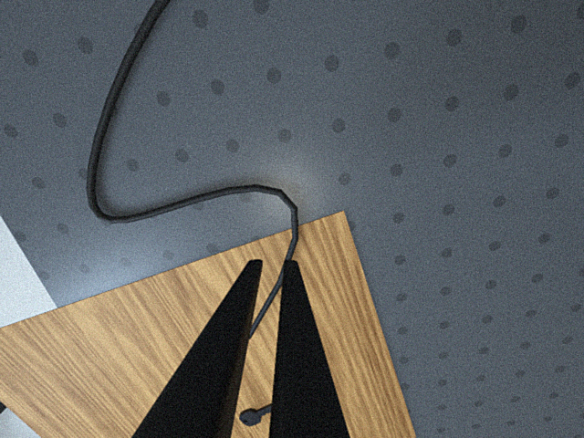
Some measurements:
Query: Which is nearest the camera out of the point at (529, 9) and the key at (254, 415)? Reply in plain English.
Result: the point at (529, 9)
Query: The point at (175, 230) and the point at (370, 135): which of them is farther from the lens? Reply in plain English.
Result: The point at (175, 230) is the farther one.
Query: Depth to the point at (330, 152), please. Round it. Reply in plain English.
Result: About 17 cm.
Query: From the camera's point of view, is the point at (499, 360) more than 40 cm away? (Y/N)
Result: N
Query: Can you tell how far the point at (430, 259) is from the camera? Round it. Reply in plain English.
Result: Roughly 20 cm from the viewpoint.
Query: Depth of the point at (76, 345) from the viewer? Round it. Reply in plain English.
Result: The depth is 24 cm.
Query: Based on this photo, what's the distance between the key at (254, 415) and the point at (175, 230)? Round it. Reply in plain English.
Result: Estimated: 21 cm.
